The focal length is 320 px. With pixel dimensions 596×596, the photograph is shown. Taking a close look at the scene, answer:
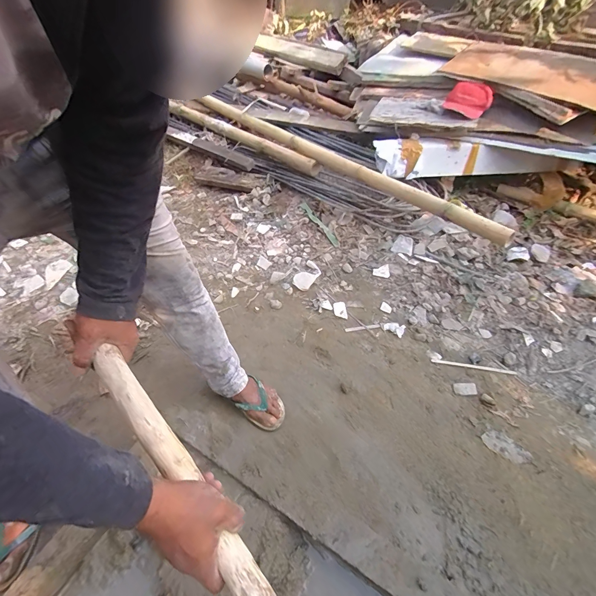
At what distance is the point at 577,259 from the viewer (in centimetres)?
132.0

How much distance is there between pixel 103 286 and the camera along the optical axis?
425 millimetres

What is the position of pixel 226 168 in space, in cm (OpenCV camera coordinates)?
(-37.5, -68.2, 169.8)

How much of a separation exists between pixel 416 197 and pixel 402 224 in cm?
26.9

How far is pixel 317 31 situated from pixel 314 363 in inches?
94.32

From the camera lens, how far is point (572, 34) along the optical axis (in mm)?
1573

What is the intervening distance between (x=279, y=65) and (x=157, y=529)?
8.346 ft

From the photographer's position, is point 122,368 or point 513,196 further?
point 513,196

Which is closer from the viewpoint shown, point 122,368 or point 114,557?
point 122,368

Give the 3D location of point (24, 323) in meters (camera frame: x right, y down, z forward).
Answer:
(-0.992, 0.092, 1.169)

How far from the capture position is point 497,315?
1153 millimetres

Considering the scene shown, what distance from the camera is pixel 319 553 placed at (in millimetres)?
690

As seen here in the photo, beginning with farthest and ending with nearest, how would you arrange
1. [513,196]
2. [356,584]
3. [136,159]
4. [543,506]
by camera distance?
[513,196] → [543,506] → [356,584] → [136,159]

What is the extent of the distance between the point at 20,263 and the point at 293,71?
1904 millimetres

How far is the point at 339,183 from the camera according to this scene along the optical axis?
1.617 metres

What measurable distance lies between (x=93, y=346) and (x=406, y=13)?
2643mm

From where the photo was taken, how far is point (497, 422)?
93.7cm

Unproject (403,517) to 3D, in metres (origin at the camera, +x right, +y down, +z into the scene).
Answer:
(0.254, 0.529, 0.779)

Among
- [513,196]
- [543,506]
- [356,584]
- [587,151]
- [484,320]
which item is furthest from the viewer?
[513,196]

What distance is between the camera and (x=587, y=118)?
1243 mm

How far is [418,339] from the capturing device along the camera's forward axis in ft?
3.654

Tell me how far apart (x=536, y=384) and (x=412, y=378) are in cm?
38.5
